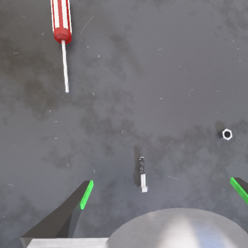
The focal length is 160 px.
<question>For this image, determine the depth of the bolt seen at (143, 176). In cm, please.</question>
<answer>17.4</answer>
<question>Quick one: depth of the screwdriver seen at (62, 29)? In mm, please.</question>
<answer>178</answer>
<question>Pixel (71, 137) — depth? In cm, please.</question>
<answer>18.1</answer>
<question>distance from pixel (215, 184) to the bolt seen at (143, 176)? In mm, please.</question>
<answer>94</answer>
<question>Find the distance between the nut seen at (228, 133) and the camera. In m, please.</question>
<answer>0.193</answer>
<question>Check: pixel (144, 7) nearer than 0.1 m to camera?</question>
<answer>Nope.</answer>
